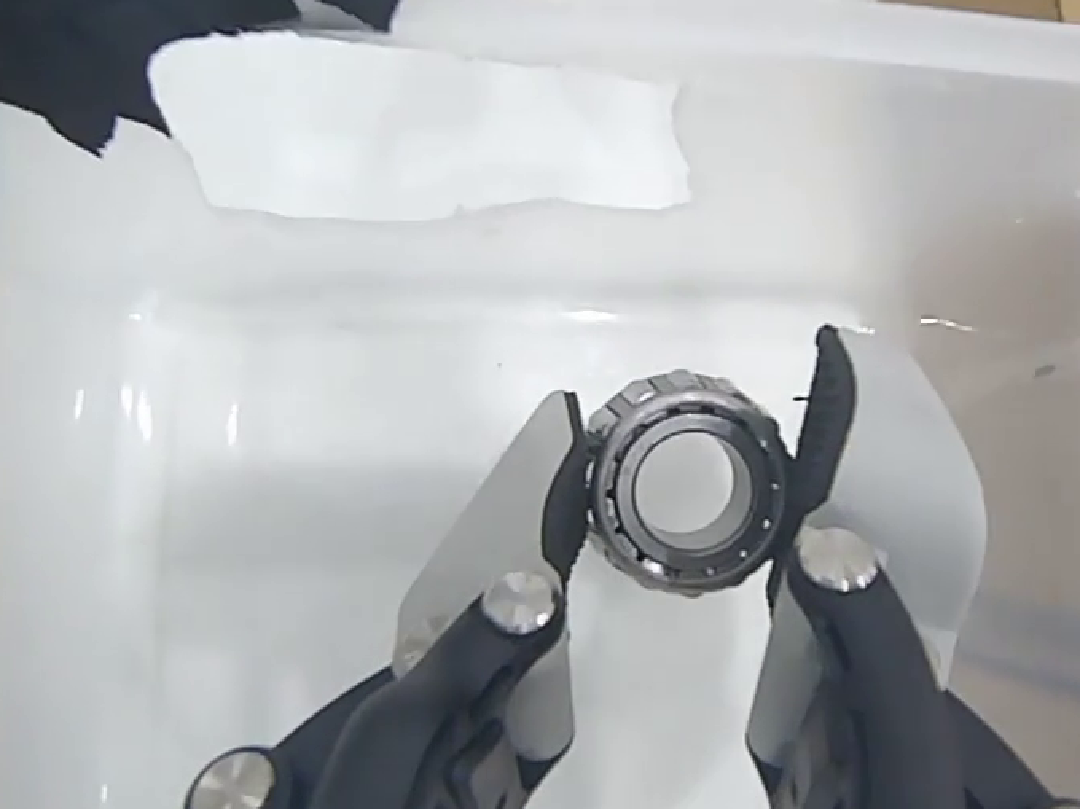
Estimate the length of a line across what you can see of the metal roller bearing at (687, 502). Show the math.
Actual size ≈ 3.6 cm
Opposite edges: (685, 371), (690, 592)
Apparent size = √((690 − 685)² + (592 − 371)²) = 221 px
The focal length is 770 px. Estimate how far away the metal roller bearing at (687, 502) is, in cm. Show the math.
Depth = focal length × actual size ÷ apparent size = 770 × 3.6 ÷ 221 = 12.5 cm
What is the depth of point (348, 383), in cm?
16.9
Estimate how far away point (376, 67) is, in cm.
9.0
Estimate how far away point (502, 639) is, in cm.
8.4
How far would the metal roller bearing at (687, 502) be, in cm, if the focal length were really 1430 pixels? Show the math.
Depth = focal length × actual size ÷ apparent size = 1430 × 3.6 ÷ 221 = 23.3 cm
